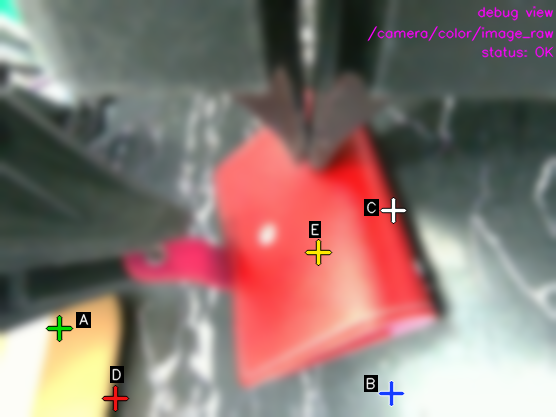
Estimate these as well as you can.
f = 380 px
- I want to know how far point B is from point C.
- Around 2 in
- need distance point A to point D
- Around 2 in
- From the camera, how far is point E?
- Around 5 in
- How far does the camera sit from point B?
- Around 5 in
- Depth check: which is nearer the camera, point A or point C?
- Point C
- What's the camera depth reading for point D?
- Around 9 in
